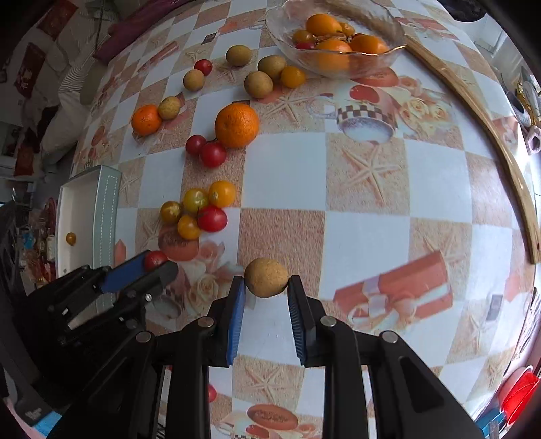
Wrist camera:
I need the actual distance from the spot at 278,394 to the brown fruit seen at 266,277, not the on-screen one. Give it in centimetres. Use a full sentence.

In the real scene, the spot at 278,394 and the brown fruit seen at 266,277 are separated by 13.1 centimetres, point to point.

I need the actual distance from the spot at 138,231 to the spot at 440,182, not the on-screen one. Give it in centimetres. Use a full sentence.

In the real scene, the spot at 138,231 and the spot at 440,182 are separated by 29.5 centimetres, point to point.

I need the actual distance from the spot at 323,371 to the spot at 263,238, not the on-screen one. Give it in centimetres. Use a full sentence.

In the real scene, the spot at 323,371 and the spot at 263,238 are separated by 12.3 centimetres, point to point.

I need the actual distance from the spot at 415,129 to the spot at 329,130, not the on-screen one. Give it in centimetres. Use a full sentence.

In the real scene, the spot at 415,129 and the spot at 329,130 are separated by 7.6 centimetres, point to point.

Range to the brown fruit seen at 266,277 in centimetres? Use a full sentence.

The brown fruit seen at 266,277 has a depth from the camera of 11.1 centimetres.

